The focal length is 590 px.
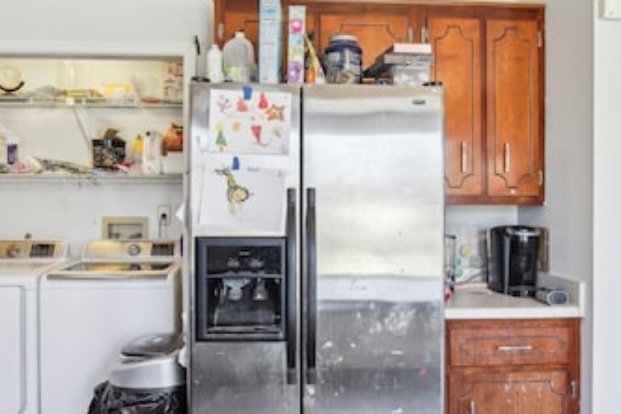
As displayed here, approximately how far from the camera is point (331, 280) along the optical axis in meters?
2.23

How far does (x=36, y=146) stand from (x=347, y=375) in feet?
8.73

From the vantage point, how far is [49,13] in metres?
2.95

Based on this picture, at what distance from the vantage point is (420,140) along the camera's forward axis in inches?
88.1

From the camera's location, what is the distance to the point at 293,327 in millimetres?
2205

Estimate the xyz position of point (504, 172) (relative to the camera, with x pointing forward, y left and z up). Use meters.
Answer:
(2.83, -0.94, 0.17)

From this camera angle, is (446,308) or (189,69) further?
(189,69)

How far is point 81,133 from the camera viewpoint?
3763 millimetres

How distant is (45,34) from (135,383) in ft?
5.86

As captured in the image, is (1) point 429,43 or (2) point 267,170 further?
(1) point 429,43

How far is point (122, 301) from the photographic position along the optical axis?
10.1 ft

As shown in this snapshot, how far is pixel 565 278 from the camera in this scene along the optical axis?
8.53 feet

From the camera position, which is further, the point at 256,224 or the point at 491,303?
the point at 491,303

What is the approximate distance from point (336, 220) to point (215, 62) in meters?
0.83

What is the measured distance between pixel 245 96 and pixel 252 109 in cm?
6

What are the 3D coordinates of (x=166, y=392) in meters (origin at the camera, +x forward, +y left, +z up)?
(2.43, 0.59, -0.76)

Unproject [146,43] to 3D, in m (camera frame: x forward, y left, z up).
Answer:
(2.97, 0.83, 0.83)

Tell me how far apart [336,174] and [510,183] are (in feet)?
3.47

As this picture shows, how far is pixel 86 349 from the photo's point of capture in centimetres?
308

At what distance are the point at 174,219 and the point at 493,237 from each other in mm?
1957

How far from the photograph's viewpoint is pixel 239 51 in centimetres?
247
